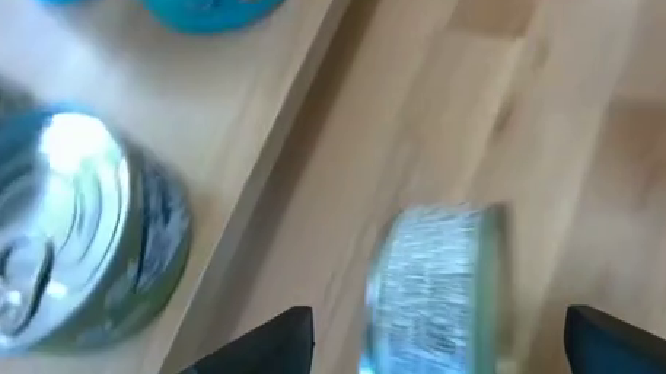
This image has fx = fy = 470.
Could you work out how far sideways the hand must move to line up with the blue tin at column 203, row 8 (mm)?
89 mm left, roughly.
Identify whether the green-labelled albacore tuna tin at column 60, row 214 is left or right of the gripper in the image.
Left.
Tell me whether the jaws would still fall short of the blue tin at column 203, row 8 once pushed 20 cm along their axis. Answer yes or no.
No.
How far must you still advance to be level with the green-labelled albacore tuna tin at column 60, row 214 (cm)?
It's 4.8 cm.
